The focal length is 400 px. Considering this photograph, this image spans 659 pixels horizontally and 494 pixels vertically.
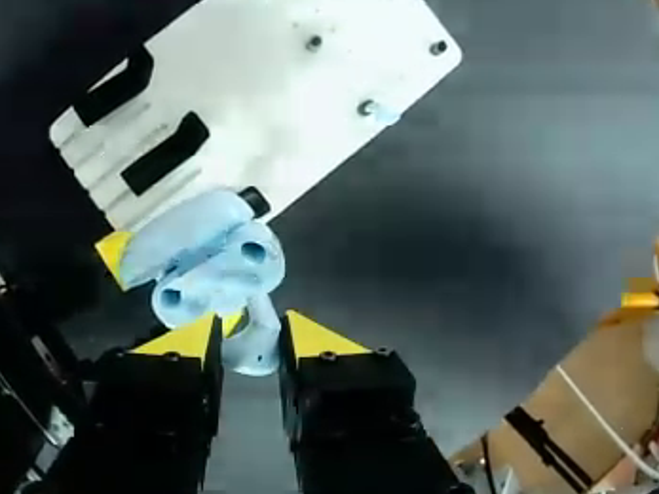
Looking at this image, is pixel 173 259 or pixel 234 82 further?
pixel 234 82

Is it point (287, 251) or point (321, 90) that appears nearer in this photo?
point (321, 90)

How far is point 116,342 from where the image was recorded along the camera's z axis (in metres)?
0.291

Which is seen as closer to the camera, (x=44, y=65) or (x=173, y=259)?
(x=173, y=259)

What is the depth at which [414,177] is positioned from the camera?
1.005ft

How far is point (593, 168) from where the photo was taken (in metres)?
0.346

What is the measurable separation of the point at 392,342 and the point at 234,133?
211mm

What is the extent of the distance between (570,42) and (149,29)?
1.289 feet

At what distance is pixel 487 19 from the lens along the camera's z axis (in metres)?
0.292

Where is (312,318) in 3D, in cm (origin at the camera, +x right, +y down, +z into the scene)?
(-1.2, 5.6, 31.4)

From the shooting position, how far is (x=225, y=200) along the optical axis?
0.396ft

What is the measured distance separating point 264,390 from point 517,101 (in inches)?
12.88

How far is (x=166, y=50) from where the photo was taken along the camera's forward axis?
0.244 metres

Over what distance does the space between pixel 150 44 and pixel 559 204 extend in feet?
1.251

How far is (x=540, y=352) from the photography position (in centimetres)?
37.6

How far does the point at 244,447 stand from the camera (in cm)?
33.3

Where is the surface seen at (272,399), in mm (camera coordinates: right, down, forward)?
(-44, 132, 326)
